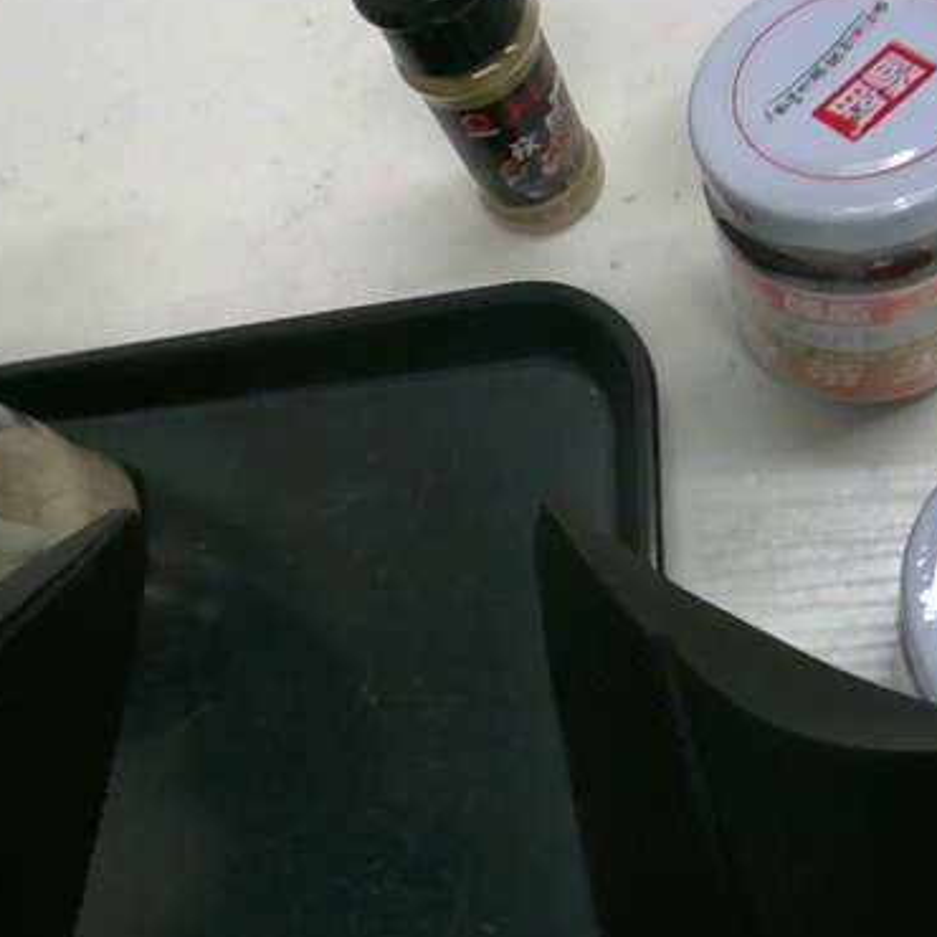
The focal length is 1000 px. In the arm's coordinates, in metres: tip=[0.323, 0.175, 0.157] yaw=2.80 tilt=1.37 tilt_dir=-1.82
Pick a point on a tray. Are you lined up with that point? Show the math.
Tray: pixel (343, 816)
Spot straight below the gripper: (585, 687)
Error right in the image ≈ -0.071 m
Error up in the image ≈ -0.028 m
Image right, in the arm's axes = (cos(yaw), sin(yaw)) = (cos(2.80), sin(2.80)) = (-0.942, 0.335)
Image up, in the arm's axes = (-sin(yaw), cos(yaw)) = (-0.335, -0.942)
Move = error right * image right + error up * image up = -0.071 * (-0.942, 0.335) + (-0.028) * (-0.335, -0.942) = (0.076, 0.003) m
Target = tip + move = (0.323, 0.175) + (0.076, 0.003) = (0.399, 0.178) m
Length of the move = sqrt(0.076^2 + 0.003^2) = 0.076 m
Lined up (within 0.02 m)? 0.076 >= 0.02, so no
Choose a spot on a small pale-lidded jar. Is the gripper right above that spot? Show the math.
Small pale-lidded jar: pixel (864, 97)
Spot straight below the gripper: (585, 687)
Error right in the image ≈ 0.090 m
Error up in the image ≈ 0.083 m
Image right, in the arm's axes = (cos(yaw), sin(yaw)) = (cos(2.80), sin(2.80)) = (-0.942, 0.335)
Image up, in the arm's axes = (-sin(yaw), cos(yaw)) = (-0.335, -0.942)
Move = error right * image right + error up * image up = 0.090 * (-0.942, 0.335) + 0.083 * (-0.335, -0.942) = (-0.113, -0.048) m
Target = tip + move = (0.323, 0.175) + (-0.113, -0.048) = (0.210, 0.127) m
Length of the move = sqrt((-0.113)^2 + (-0.048)^2) = 0.123 m
Lined up (within 0.02 m)? 0.123 >= 0.02, so no
